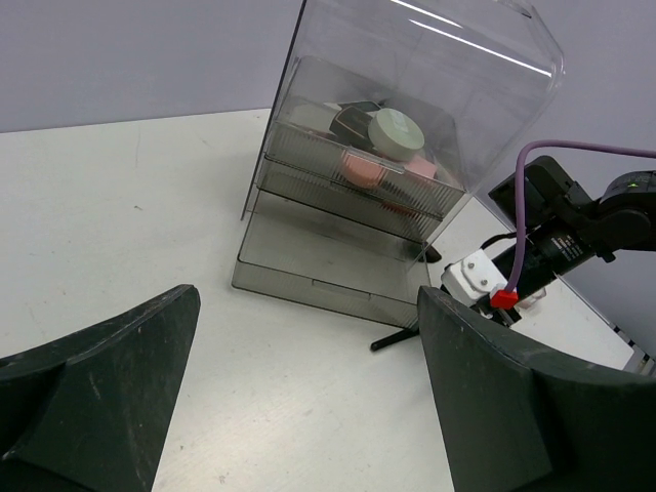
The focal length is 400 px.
the pink compact left or right of hand	right
the pink compact depth along approach from the jaw tips (millimeters)	291
